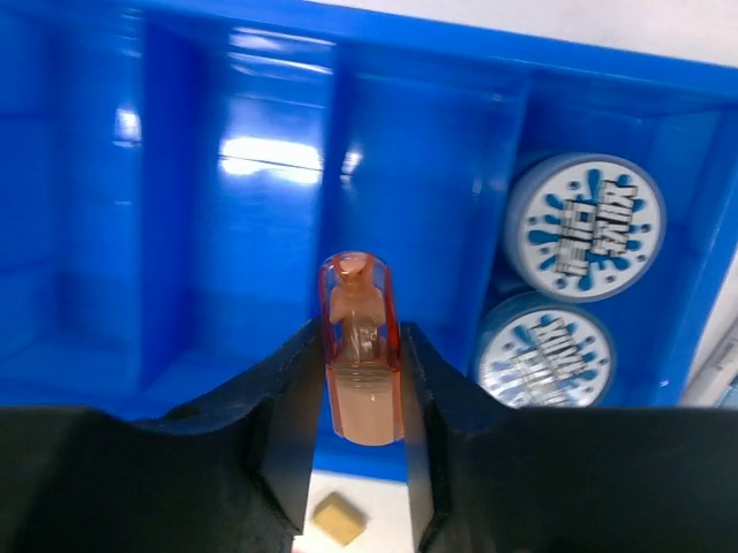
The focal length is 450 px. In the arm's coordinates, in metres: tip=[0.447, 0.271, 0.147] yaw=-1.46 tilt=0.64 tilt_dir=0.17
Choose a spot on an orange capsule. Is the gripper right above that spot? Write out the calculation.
Orange capsule: pixel (360, 346)
Where the gripper would land: (361, 331)
Offset right in the picture ≈ 0.001 m
Offset up in the picture ≈ 0.000 m
Picture right, in the arm's axes = (cos(yaw), sin(yaw)) = (cos(-1.46), sin(-1.46)) = (0.111, -0.994)
Picture up, in the arm's axes = (-sin(yaw), cos(yaw)) = (0.994, 0.111)
Move = offset right × picture right + offset up × picture up = 0.001 × (0.111, -0.994) + 0.000 × (0.994, 0.111) = (0.000, -0.001) m
New position = tip + move = (0.447, 0.271) + (0.000, -0.001) = (0.447, 0.270) m
Distance to move = √(0.000² + (-0.001)²) = 0.001 m
Lined up (within 0.02 m)? 0.001 < 0.02, so yes
